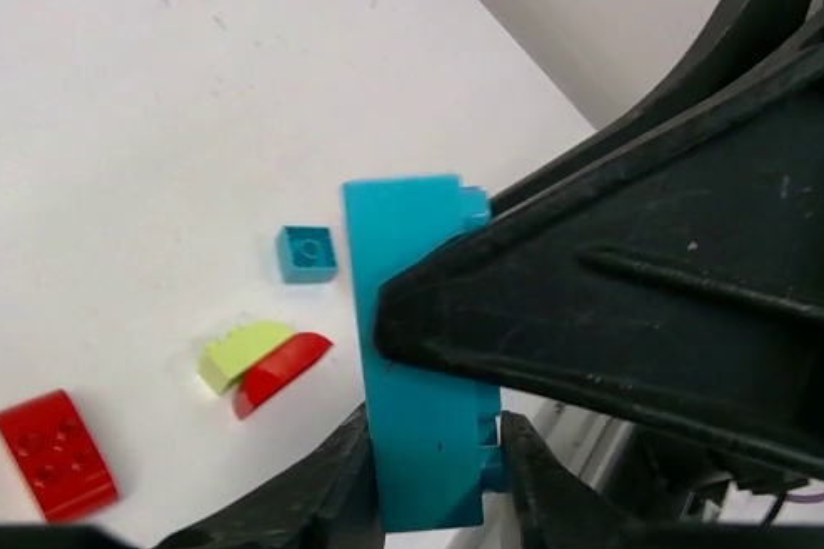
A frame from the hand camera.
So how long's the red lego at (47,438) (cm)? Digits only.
5.9

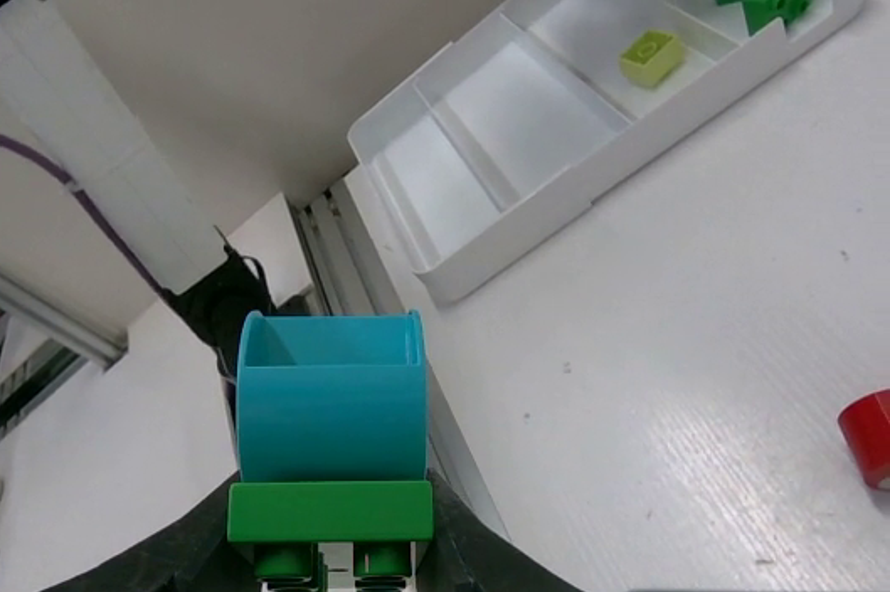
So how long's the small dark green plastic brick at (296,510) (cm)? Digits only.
3.2

